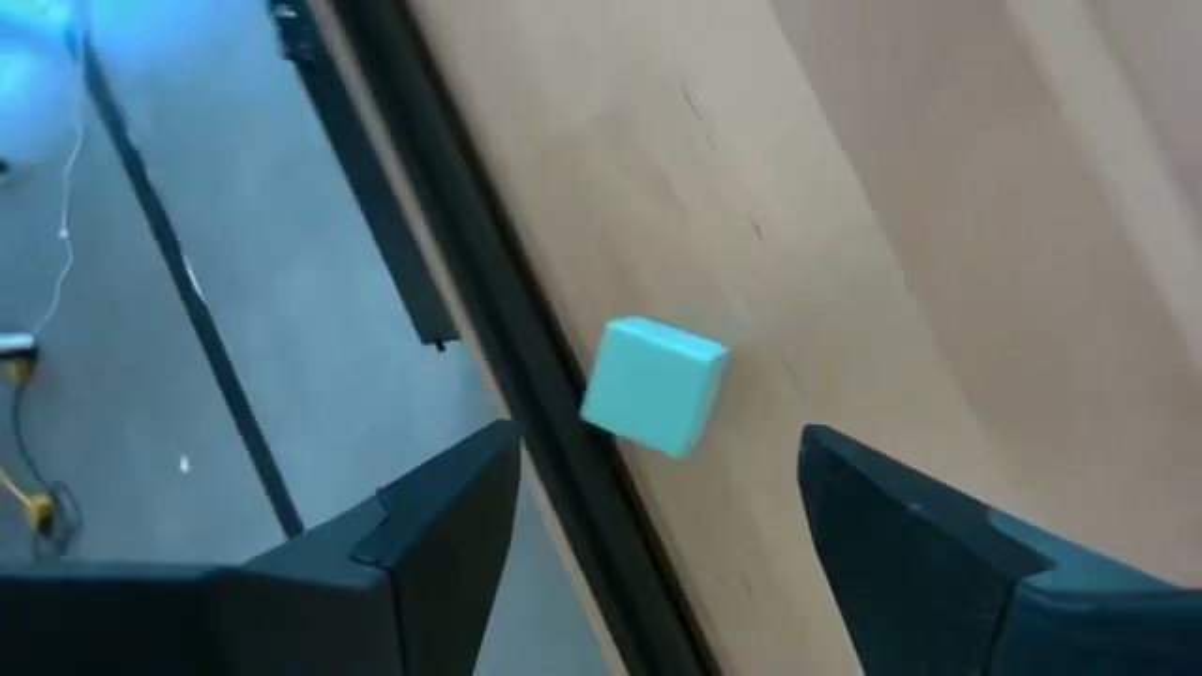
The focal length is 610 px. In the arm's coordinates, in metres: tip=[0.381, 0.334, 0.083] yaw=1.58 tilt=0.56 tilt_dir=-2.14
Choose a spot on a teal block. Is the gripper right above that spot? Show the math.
Teal block: pixel (658, 368)
Where the gripper would land: (764, 397)
Gap right in the picture ≈ -0.022 m
Gap up in the picture ≈ 0.010 m
Picture right, in the arm's axes = (cos(yaw), sin(yaw)) = (cos(1.58), sin(1.58)) = (-0.009, 1.000)
Picture up, in the arm's axes = (-sin(yaw), cos(yaw)) = (-1.000, -0.009)
Move = gap right × picture right + gap up × picture up = -0.022 × (-0.009, 1.000) + 0.010 × (-1.000, -0.009) = (-0.010, -0.022) m
Target = tip + move = (0.381, 0.334) + (-0.010, -0.022) = (0.371, 0.312) m
Length of the move = √((-0.010)² + (-0.022)²) = 0.024 m
Lined up (within 0.02 m)? 0.024 ≥ 0.02, so no
